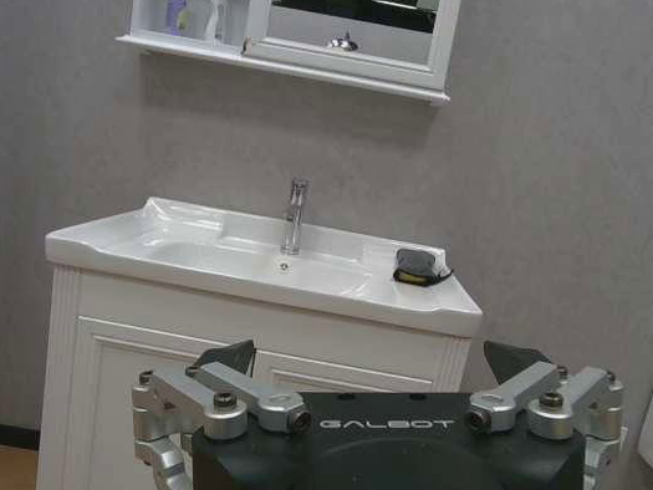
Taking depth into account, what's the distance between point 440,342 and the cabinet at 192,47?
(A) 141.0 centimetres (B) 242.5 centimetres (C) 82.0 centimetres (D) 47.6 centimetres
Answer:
C
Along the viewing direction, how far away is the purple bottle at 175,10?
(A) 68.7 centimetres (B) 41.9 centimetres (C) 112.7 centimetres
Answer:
C
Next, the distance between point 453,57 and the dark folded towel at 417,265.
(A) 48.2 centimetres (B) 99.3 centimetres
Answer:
A
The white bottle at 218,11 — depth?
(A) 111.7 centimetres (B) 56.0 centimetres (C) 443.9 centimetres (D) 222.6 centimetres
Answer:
A
